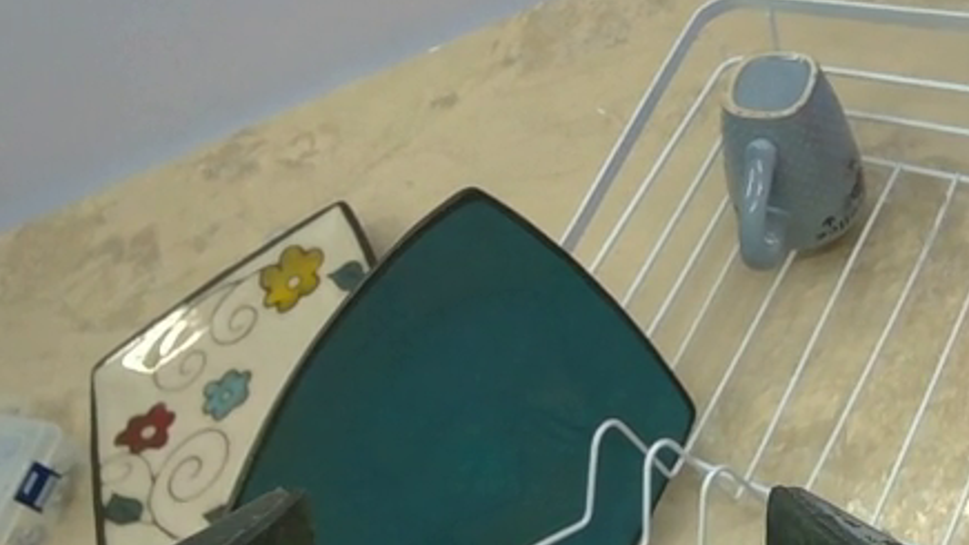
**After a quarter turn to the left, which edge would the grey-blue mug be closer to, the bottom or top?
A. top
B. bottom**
A

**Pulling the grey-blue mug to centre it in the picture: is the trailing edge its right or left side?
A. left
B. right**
B

